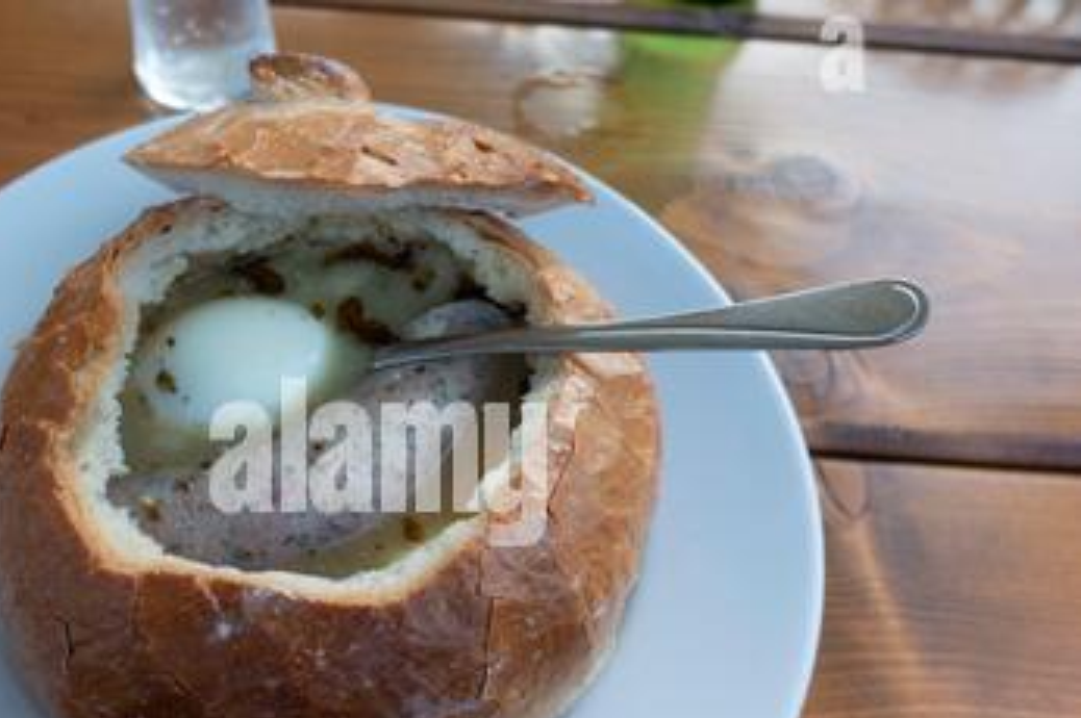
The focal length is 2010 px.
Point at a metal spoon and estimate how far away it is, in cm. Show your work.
Position in the image: (685, 329)
Opposite edges: (373, 354), (929, 310)
Span in the image = sqrt((929 - 373)^2 + (354 - 310)^2) = 558 px
True span ≈ 13.6 cm
Distance = focal length * true span / span in the image = 2010 * 13.6 / 558 = 49.0 cm
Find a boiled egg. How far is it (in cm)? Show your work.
Position in the image: (242, 357)
Opposite edges: (135, 373), (360, 344)
Span in the image = sqrt((360 - 135)^2 + (373 - 344)^2) = 227 px
True span ≈ 5.7 cm
Distance = focal length * true span / span in the image = 2010 * 5.7 / 227 = 50.5 cm
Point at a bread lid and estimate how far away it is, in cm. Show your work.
Position in the image: (348, 151)
Opposite edges: (135, 148), (576, 176)
Span in the image = sqrt((576 - 135)^2 + (176 - 148)^2) = 442 px
True span ≈ 10.8 cm
Distance = focal length * true span / span in the image = 2010 * 10.8 / 442 = 49.1 cm
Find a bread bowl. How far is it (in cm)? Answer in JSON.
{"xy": [313, 625], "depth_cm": 44.3}
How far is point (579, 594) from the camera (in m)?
0.463
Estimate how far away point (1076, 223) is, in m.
0.622
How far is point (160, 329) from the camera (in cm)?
51.4
